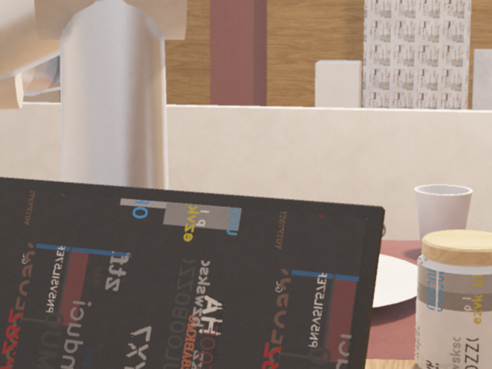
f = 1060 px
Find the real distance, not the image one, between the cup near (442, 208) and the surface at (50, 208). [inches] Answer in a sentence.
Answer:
The segment joining the cup near (442, 208) and the surface at (50, 208) has a length of 26.2 inches.
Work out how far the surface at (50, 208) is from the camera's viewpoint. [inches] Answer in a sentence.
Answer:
The surface at (50, 208) appears at a camera distance of 29.0 inches.
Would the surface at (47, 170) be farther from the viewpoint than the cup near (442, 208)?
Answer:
yes
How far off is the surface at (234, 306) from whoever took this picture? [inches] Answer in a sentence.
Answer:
The camera sees the surface at (234, 306) at a depth of 26.4 inches.
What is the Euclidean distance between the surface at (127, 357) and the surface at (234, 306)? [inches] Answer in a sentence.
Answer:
As the crow flies, the surface at (127, 357) to the surface at (234, 306) is 3.2 inches.
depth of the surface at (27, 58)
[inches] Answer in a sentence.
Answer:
The picture puts the surface at (27, 58) at a depth of 36.9 inches.
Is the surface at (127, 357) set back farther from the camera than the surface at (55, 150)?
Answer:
no
